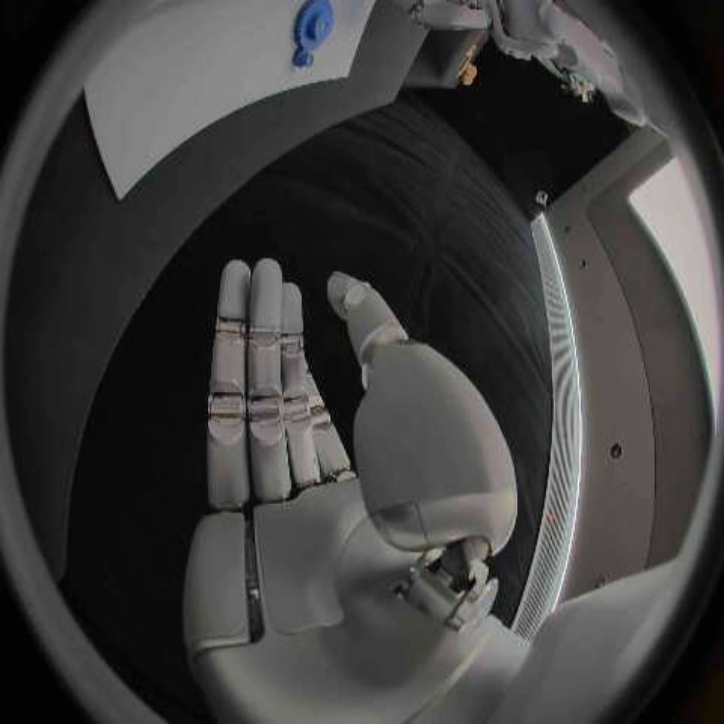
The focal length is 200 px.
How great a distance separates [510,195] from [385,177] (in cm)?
227.4

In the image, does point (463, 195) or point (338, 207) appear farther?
point (463, 195)

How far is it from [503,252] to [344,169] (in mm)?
1277

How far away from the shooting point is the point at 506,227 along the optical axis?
143.6 cm

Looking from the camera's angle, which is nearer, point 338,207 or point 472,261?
point 338,207

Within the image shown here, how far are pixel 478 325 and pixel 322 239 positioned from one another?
804 mm

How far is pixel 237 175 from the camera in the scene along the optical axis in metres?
0.204

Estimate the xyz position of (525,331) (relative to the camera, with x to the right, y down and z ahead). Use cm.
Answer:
(119.4, -17.9, 113.7)

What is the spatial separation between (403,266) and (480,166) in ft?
6.744

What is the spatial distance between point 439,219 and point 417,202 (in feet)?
0.519

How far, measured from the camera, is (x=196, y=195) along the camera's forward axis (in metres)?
0.163

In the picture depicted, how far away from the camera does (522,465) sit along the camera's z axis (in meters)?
0.836

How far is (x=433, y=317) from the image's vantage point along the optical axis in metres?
0.798

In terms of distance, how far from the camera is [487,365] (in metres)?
0.872

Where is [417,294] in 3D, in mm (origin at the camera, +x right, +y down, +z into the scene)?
(248, -221, 791)

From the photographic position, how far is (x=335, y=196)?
755 mm

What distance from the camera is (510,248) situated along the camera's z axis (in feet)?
4.439

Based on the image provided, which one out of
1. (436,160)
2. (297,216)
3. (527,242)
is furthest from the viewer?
(527,242)

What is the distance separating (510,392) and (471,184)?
1451 mm

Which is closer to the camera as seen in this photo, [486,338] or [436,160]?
[486,338]

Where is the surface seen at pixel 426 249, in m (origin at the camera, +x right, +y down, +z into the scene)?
(0.334, -0.432, 0.884)

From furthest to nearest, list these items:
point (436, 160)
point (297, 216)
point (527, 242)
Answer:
point (527, 242) > point (436, 160) > point (297, 216)

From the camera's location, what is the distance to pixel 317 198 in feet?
2.356
